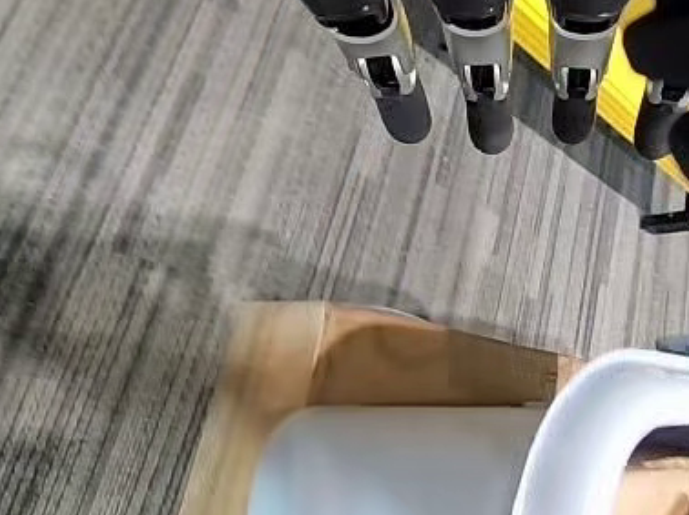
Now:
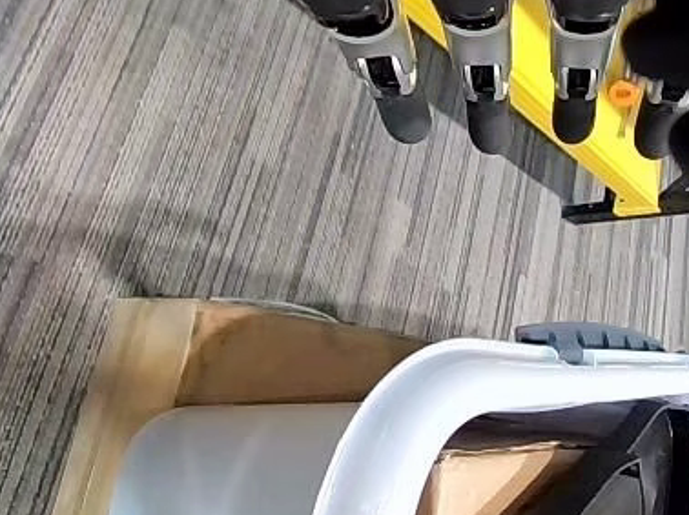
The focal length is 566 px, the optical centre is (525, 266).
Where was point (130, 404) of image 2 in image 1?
[260, 402]
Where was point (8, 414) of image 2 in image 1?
[145, 408]
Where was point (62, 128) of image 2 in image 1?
[196, 145]
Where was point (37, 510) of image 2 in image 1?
[168, 501]
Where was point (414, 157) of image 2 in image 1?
[501, 168]
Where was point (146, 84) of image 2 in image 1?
[268, 104]
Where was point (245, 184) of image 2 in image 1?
[351, 197]
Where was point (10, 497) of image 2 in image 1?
[145, 488]
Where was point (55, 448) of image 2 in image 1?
[185, 442]
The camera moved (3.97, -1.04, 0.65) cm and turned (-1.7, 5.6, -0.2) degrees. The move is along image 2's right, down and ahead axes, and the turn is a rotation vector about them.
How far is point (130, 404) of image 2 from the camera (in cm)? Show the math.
In image 1: (260, 402)
Lens distortion: small
Corrected for the turn = (260, 402) rotated by (1.7, -5.6, 0.2) degrees = (191, 390)
Disparity in x = 191 - 130 = 61 px
Pixels from centre = 191 - 525 = -334 px
Depth = (focal length · move right - pixels from centre · move ahead) / disparity = (566 · 3.97 - (-334) · 0.65) / 61 = (2247.02 - (-217.1)) / 61 = 2464.12 / 61 = 40.4 cm
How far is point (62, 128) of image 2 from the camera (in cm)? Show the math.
In image 1: (196, 145)
Lens distortion: small
Corrected for the turn = (196, 145) rotated by (1.7, -5.6, 0.2) degrees = (115, 117)
Disparity in x = 115 - 62 = 53 px
Pixels from centre = 115 - 525 = -410 px
Depth = (focal length · move right - pixels from centre · move ahead) / disparity = (566 · 3.97 - (-410) · 0.65) / 53 = (2247.02 - (-266.5)) / 53 = 2513.52 / 53 = 47.4 cm
